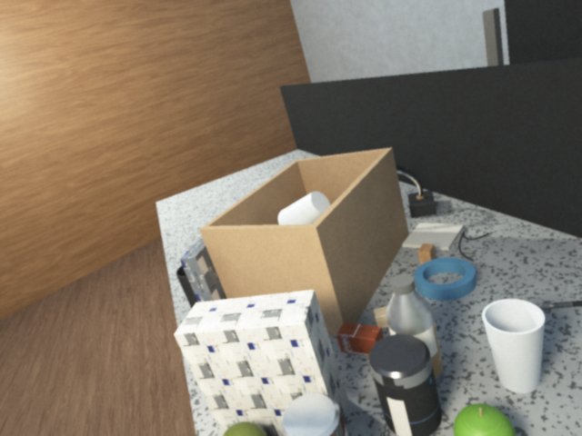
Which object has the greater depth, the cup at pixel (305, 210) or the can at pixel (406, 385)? the cup
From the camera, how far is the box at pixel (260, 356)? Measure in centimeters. roughly 50.7cm
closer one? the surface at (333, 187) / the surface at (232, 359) the surface at (232, 359)
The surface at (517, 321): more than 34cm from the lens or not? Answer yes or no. yes
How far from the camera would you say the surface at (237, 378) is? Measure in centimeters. roughly 53.4cm
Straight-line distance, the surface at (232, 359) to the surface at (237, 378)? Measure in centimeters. roughly 3.2cm
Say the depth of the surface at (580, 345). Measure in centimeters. roughly 56.8cm
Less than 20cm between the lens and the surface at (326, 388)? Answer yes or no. no
